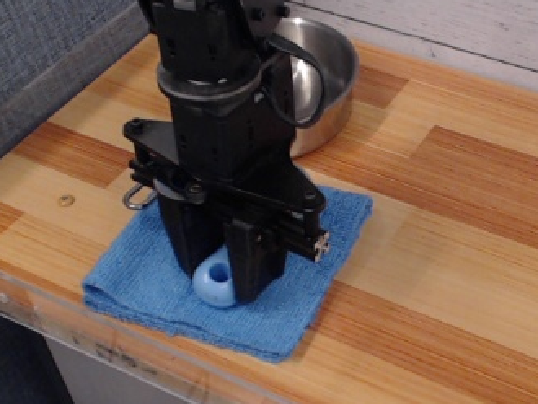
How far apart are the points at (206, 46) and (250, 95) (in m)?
0.033
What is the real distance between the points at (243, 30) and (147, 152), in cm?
10.2
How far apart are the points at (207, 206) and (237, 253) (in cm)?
2.6
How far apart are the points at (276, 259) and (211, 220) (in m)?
0.035
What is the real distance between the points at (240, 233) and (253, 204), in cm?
1.3
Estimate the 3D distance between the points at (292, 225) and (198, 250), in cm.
6.3
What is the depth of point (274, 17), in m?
0.383
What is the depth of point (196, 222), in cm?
44.3
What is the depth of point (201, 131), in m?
0.390
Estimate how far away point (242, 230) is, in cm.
40.7
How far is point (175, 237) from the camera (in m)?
0.439
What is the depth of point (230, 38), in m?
0.365
